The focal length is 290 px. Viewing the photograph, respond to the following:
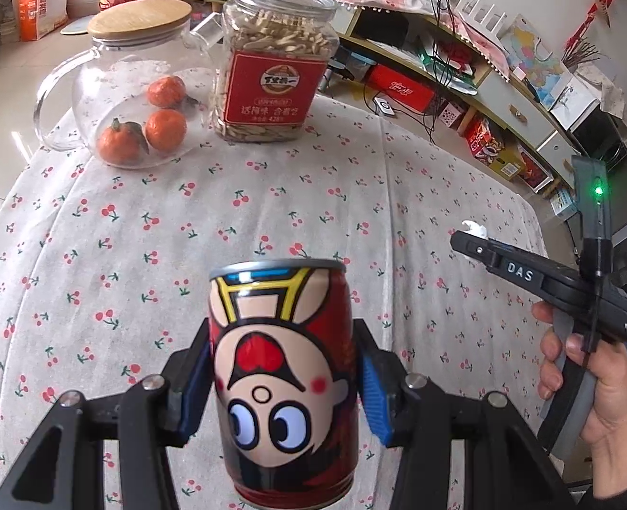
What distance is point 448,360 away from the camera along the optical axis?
0.246 m

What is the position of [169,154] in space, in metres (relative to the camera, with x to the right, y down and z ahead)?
(-0.128, -0.092, 0.231)

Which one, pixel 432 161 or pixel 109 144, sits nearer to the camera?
pixel 109 144

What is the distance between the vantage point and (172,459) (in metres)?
0.137

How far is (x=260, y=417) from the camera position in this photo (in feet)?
0.250

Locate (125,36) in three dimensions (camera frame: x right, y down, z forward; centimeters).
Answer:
(-11.9, -14.6, 12.2)

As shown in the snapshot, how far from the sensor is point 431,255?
292 millimetres

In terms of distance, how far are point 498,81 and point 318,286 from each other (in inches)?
49.96

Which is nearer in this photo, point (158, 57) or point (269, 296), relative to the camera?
point (269, 296)

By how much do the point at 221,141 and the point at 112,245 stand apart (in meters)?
0.143

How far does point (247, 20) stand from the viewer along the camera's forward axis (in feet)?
0.539

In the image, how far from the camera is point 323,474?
0.247 feet

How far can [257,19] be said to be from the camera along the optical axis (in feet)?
0.544

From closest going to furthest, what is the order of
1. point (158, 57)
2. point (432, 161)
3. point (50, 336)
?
point (50, 336) → point (158, 57) → point (432, 161)

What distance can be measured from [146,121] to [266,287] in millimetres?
221

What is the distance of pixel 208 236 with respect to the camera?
212mm

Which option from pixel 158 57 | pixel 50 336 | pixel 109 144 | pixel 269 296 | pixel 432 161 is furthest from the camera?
pixel 432 161

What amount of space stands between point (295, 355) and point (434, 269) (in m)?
0.243

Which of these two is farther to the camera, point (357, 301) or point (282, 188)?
point (282, 188)

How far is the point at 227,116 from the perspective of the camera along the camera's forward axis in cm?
23.4

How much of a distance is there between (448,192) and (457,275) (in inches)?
4.71

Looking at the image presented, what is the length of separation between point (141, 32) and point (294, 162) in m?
0.183

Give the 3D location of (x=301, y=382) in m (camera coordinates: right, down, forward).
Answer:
(-0.003, 0.037, 0.079)
